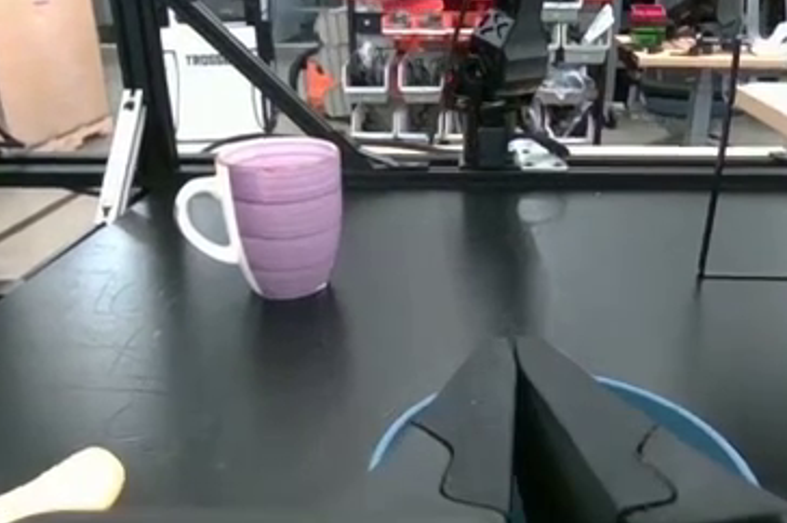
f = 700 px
Tell me if the small handle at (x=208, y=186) is on the right or left side of the gripper as shown in the photo. Left.
gripper close to the light purple mug: should it move right or left to back off? Right.
